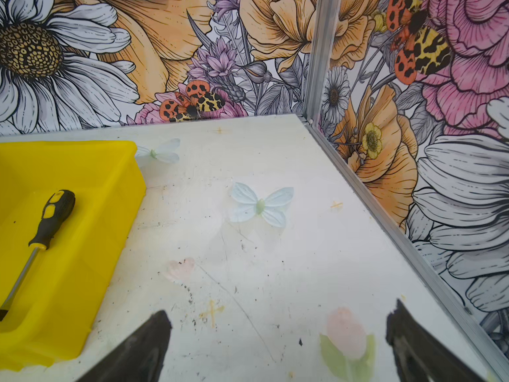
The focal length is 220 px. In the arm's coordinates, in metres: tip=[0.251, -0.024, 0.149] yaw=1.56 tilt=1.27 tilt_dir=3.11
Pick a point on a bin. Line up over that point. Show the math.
Bin: at (82, 246)
Where the gripper would land: (267, 379)
Gap right in the picture ≈ -0.166 m
Gap up in the picture ≈ 0.076 m
Picture right, in the arm's axes = (cos(yaw), sin(yaw)) = (cos(1.56), sin(1.56)) = (0.011, 1.000)
Picture up, in the arm's axes = (-sin(yaw), cos(yaw)) = (-1.000, 0.011)
Move = gap right × picture right + gap up × picture up = -0.166 × (0.011, 1.000) + 0.076 × (-1.000, 0.011) = (-0.078, -0.165) m
Target = tip + move = (0.251, -0.024) + (-0.078, -0.165) = (0.173, -0.189) m
Distance to move = √((-0.078)² + (-0.165)²) = 0.183 m
Lined up to begin with (within 0.02 m)? 0.183 ≥ 0.02, so no
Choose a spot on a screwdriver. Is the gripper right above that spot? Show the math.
Screwdriver: at (38, 239)
Where the gripper would land: (267, 379)
Gap right in the picture ≈ -0.267 m
Gap up in the picture ≈ 0.117 m
Picture right, in the arm's axes = (cos(yaw), sin(yaw)) = (cos(1.56), sin(1.56)) = (0.011, 1.000)
Picture up, in the arm's axes = (-sin(yaw), cos(yaw)) = (-1.000, 0.011)
Move = gap right × picture right + gap up × picture up = -0.267 × (0.011, 1.000) + 0.117 × (-1.000, 0.011) = (-0.120, -0.266) m
Target = tip + move = (0.251, -0.024) + (-0.120, -0.266) = (0.131, -0.290) m
Distance to move = √((-0.120)² + (-0.266)²) = 0.292 m
Lined up (within 0.02 m)? 0.292 ≥ 0.02, so no
